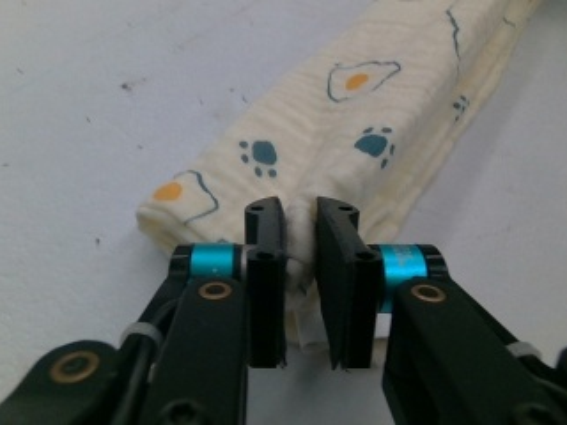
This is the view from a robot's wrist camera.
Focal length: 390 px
Operator: Under 8 inches from the camera, pixel (284, 257)? Return JSON.
Robot: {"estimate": true}
Operator: Depth-wise, which is further back, pixel (133, 84) or pixel (431, 96)? Return JSON.
Robot: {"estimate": "pixel (133, 84)"}
Operator: How far is pixel (139, 278) from where the picture was taken (inches)? Return JSON.
Robot: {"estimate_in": 5.1}
Operator: Could you estimate how far pixel (248, 38) is from the camera (inches)? Return JSON.
Robot: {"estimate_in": 8.6}
Operator: How far from the camera would you say pixel (91, 278) is (inches)? Return JSON.
Robot: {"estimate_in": 5.0}
Operator: is the camera less than 5 inches away from pixel (541, 225)
Return JSON.
Robot: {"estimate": false}
